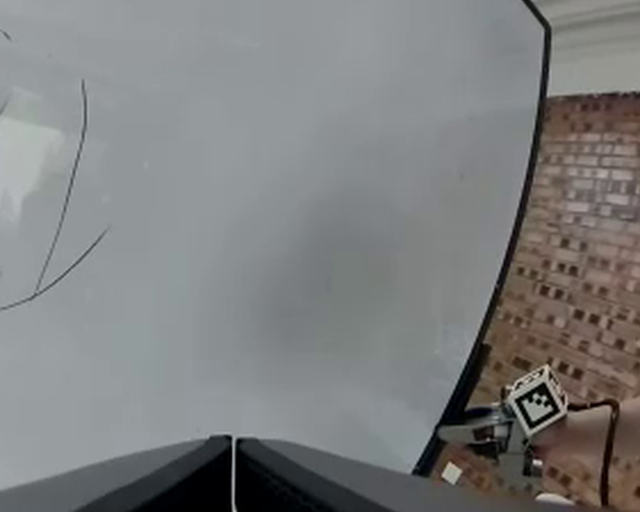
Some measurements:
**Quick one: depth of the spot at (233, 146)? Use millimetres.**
287

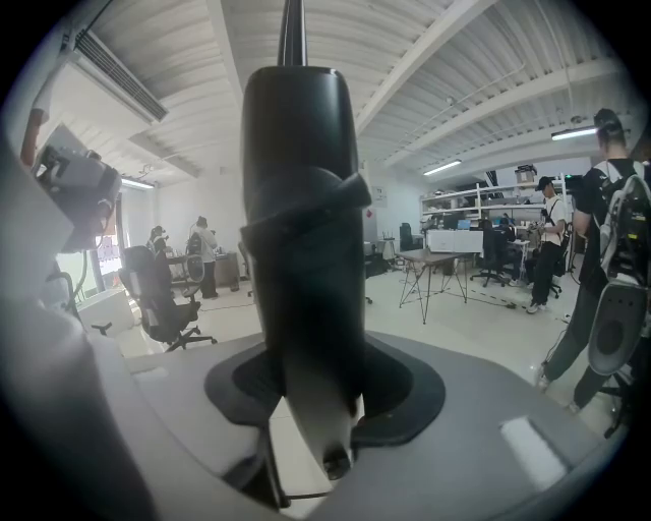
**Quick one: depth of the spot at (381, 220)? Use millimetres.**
3919

